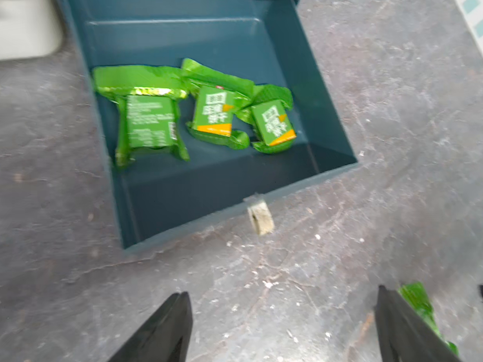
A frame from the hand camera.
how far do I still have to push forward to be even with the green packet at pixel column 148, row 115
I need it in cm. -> 14.6 centimetres.
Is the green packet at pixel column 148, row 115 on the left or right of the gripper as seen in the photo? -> Left.
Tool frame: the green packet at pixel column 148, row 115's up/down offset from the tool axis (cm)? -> 2.2 centimetres up.
